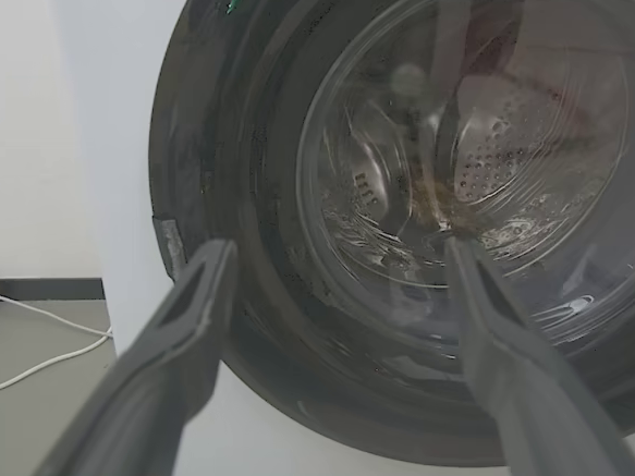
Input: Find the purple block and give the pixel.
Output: Not in view.
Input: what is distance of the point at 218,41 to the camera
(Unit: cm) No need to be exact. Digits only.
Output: 32
